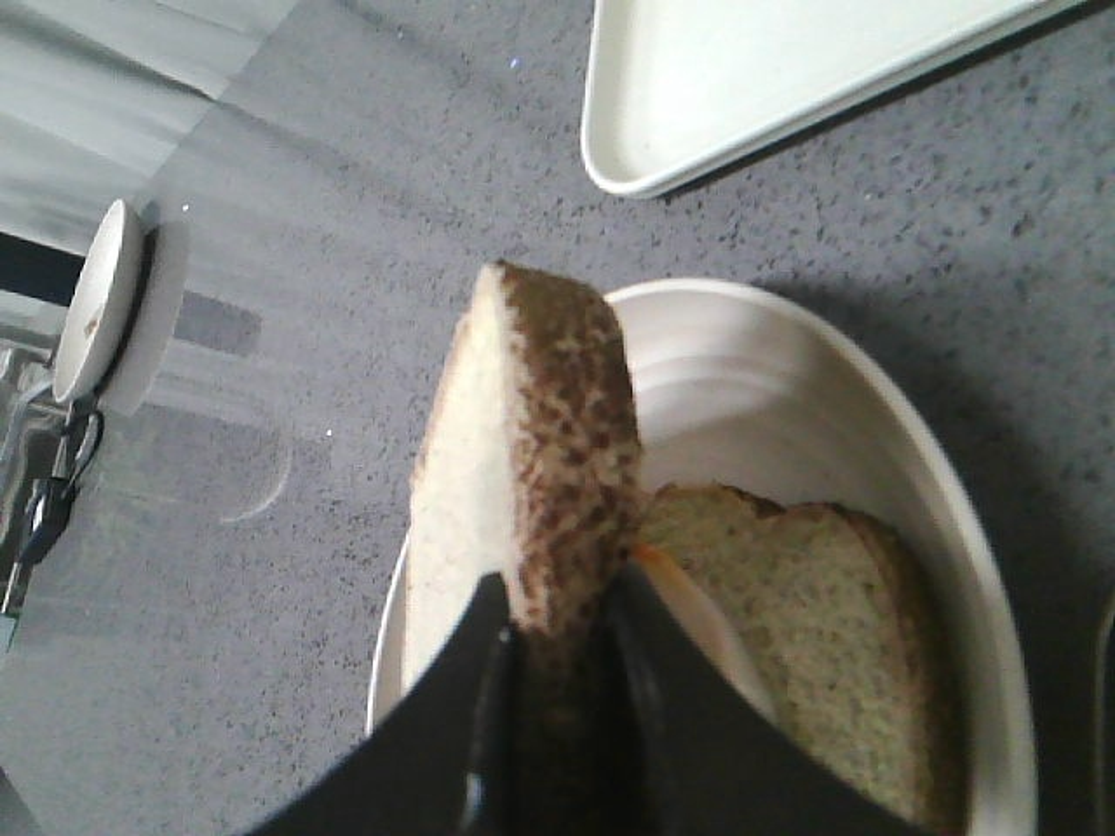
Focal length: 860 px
How much distance lies between the bread at (x=826, y=600) and the plate at (x=756, y=399), point to point? Around 2.3 inches.
How wide should I open the fingers to get around the bread at (x=826, y=600)? Around 1.4 inches.
Please tell me how long the bread at (x=826, y=600) is. Around 2.7 inches.
